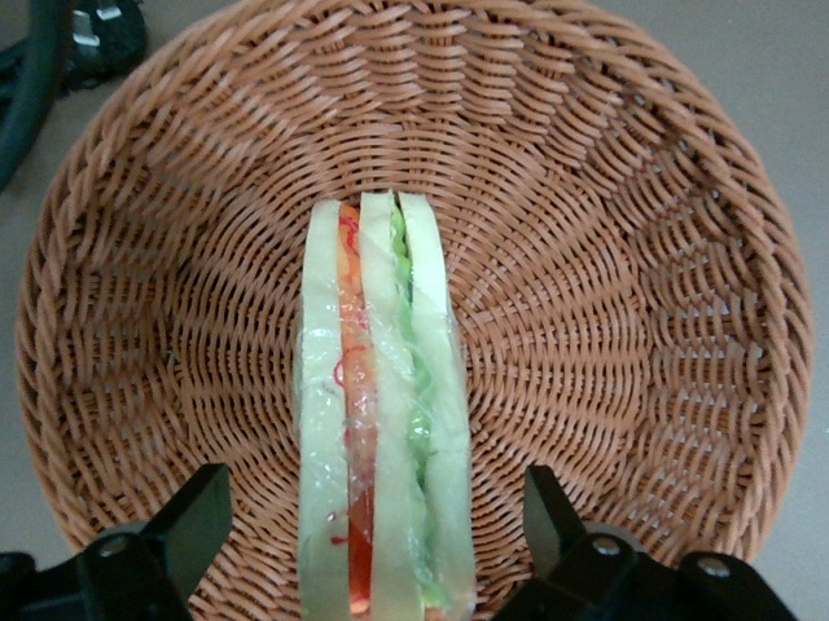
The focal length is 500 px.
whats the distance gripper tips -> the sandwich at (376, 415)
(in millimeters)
Around 33 millimeters to the sandwich at (376, 415).
